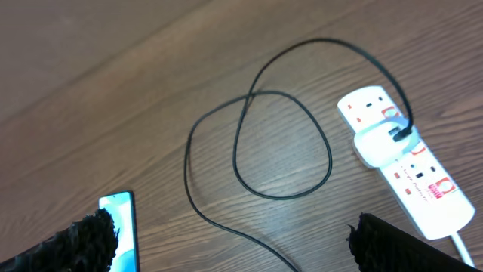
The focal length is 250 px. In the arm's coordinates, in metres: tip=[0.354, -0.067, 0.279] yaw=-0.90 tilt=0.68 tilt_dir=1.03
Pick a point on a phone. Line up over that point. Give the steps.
Phone: at (116, 202)
Spot straight below the gripper: (293, 196)
Error right in the picture ~ -0.320 m
Error up in the picture ~ -0.017 m
Picture right, in the arm's axes = (cos(yaw), sin(yaw)) = (cos(-0.90), sin(-0.90)) = (0.622, -0.783)
Picture up, in the arm's axes = (-sin(yaw), cos(yaw)) = (0.783, 0.622)
Move = error right * picture right + error up * picture up = -0.320 * (0.622, -0.783) + (-0.017) * (0.783, 0.622) = (-0.212, 0.240) m
Target = tip + move = (0.354, -0.067) + (-0.212, 0.240) = (0.142, 0.173) m
Length of the move = sqrt((-0.212)**2 + 0.240**2) = 0.320 m
Lined up to begin with (within 0.02 m)? 0.320 >= 0.02, so no
